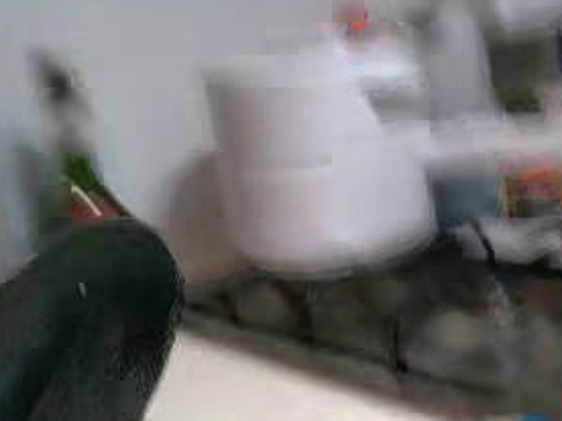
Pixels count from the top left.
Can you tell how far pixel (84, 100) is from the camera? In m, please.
0.789 m
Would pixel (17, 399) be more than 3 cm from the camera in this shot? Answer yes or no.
Yes
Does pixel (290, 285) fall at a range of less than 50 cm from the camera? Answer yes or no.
No
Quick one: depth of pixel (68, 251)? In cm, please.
8.7 cm
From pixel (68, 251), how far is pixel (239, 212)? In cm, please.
62.1 cm
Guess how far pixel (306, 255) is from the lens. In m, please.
0.680 m
